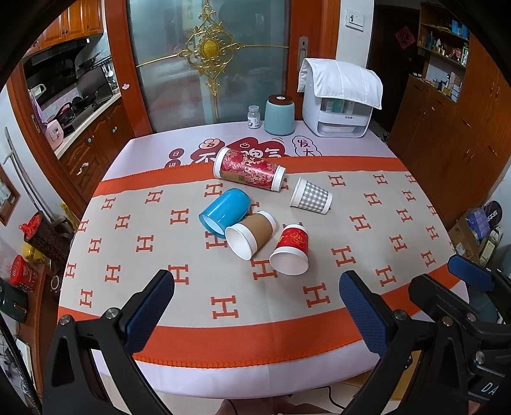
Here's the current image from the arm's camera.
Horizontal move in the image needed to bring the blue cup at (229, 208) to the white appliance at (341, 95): right.
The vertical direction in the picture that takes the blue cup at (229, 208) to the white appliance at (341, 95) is up.
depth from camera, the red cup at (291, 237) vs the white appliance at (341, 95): closer
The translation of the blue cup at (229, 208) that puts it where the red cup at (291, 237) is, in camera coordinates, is 4.6 in to the right, 2.1 in down and 1.8 in back.
